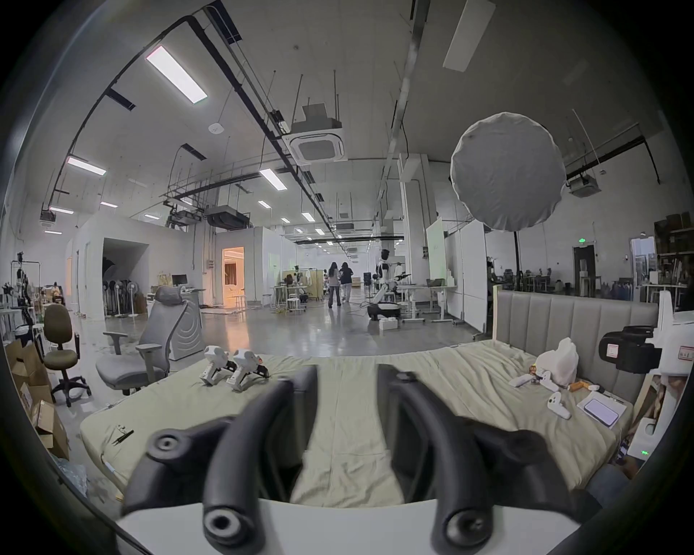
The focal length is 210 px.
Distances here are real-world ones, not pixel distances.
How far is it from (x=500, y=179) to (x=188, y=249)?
27.927ft

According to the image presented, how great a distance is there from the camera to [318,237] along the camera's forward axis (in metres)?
8.105

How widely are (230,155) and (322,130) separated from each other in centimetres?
435.3

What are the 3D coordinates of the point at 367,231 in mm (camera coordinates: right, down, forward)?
(789, -1878, 8117)

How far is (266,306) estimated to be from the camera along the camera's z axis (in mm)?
6597

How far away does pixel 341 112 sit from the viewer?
409.7cm

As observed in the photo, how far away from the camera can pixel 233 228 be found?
6740 mm

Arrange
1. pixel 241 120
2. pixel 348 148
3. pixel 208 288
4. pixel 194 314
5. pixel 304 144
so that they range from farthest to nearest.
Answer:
pixel 208 288 → pixel 348 148 → pixel 241 120 → pixel 304 144 → pixel 194 314

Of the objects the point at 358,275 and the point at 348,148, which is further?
the point at 358,275

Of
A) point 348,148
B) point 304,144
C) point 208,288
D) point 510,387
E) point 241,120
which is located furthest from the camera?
point 208,288

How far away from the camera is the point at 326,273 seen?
752.1 cm

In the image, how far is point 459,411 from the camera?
552mm

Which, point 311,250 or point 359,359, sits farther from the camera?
point 311,250

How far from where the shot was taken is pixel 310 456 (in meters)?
0.412

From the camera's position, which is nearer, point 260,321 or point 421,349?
point 421,349

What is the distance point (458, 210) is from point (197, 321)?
305.04 inches

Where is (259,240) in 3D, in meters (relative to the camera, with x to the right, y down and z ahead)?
(-3.165, -1.336, 6.883)

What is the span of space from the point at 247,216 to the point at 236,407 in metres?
7.760

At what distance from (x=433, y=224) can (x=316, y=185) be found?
17.674 ft

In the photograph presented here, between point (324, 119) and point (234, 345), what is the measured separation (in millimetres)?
3988

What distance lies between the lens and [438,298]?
455.5 centimetres

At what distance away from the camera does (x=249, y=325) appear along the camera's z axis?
4.278 m

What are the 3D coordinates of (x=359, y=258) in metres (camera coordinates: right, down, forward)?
(0.461, -0.762, 7.881)
